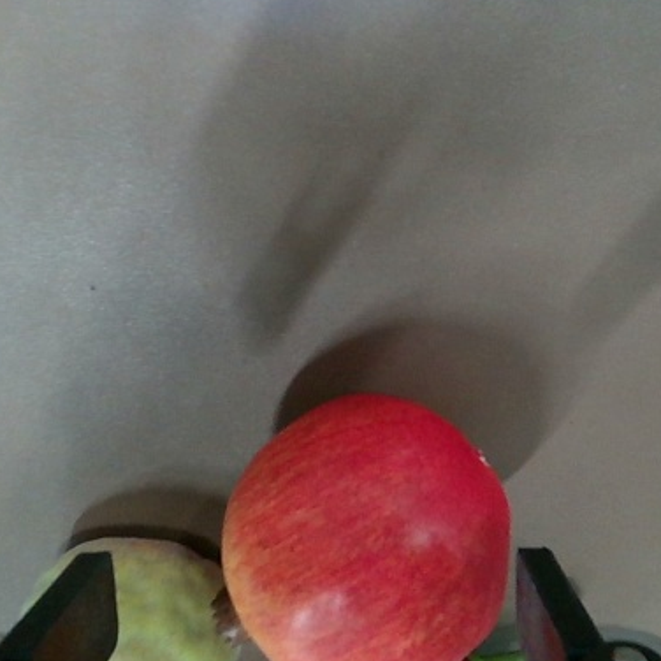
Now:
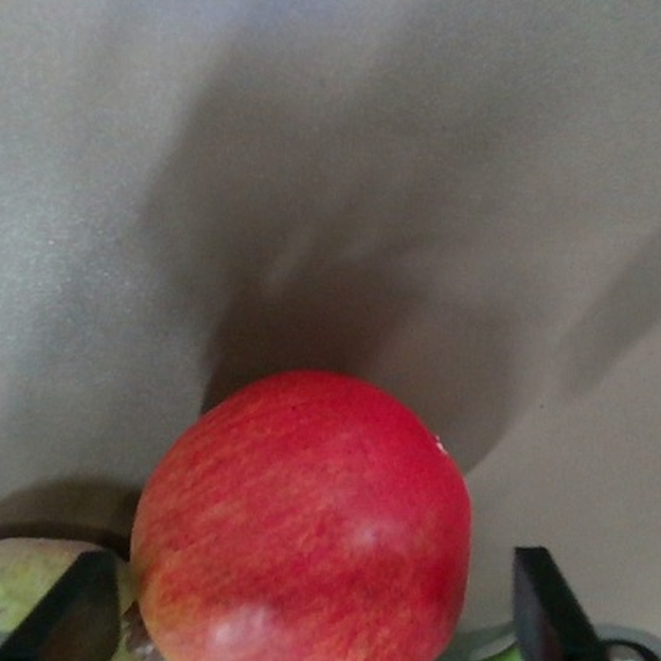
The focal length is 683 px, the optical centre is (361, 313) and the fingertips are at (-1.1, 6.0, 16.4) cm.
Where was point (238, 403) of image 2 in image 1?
[310, 423]
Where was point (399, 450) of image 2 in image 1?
[449, 464]
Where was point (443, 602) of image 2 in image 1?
[489, 592]
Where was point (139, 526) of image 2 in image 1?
[230, 527]
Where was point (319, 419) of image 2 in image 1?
[381, 438]
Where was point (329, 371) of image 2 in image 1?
[388, 395]
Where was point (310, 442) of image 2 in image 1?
[374, 457]
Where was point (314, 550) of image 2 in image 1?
[381, 548]
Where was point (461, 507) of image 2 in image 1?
[502, 511]
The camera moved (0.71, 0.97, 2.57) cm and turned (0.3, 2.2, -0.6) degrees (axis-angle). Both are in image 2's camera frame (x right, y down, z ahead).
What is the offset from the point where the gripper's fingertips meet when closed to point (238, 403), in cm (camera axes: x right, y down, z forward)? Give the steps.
Match in image 1: (310, 423)
Lens distortion: small
Without the rotation = (310, 423) rotated by (-0.3, -2.2, 0.6) degrees = (282, 426)
Parallax in x = 282 − 238 = 44 px
Pixels from centre = 282 − 361 = -79 px
Depth = (focal length × move right − pixels from centre × move ahead) ÷ parallax = (683 × 0.71 − (-79) × 2.57) ÷ 44 = (484.93 − (-203.03)) ÷ 44 = 687.96 ÷ 44 = 15.6 cm
Right of the camera = (x − centre x) × depth ÷ focal length = (238 − 361) × 15.6 ÷ 683 = -2.8 cm
Down from the camera = (y − centre y) × depth ÷ focal length = (403 − 313) × 15.6 ÷ 683 = 2.1 cm
From the fingertips = (right, down, depth) − fingertips = (-2.8, 2.1, 15.6) − (-1.1, 6.0, 16.4) = (-1.7, -3.9, -0.8) cm
Would the fingertips close on that exact spot? no
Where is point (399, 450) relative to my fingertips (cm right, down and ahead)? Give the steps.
Match in image 1: (449, 464)
Lens distortion: small
Without the rotation = (449, 464) rotated by (-0.3, -2.2, 0.6) degrees = (421, 468)
Parallax in x = 421 − 399 = 22 px
Pixels from centre = 421 − 361 = 60 px
Depth = (focal length × move right − pixels from centre × move ahead) ÷ parallax = (683 × 0.71 − 60 × 2.57) ÷ 22 = (484.93 − 154.2) ÷ 22 = 330.73 ÷ 22 = 15.0 cm
Right of the camera = (x − centre x) × depth ÷ focal length = (399 − 361) × 15.0 ÷ 683 = 0.8 cm
Down from the camera = (y − centre y) × depth ÷ focal length = (450 − 313) × 15.0 ÷ 683 = 3.0 cm
From the fingertips = (right, down, depth) − fingertips = (0.8, 3.0, 15.0) − (-1.1, 6.0, 16.4) = (1.9, -3.0, -1.4) cm
Would the fingertips close on that exact spot? no
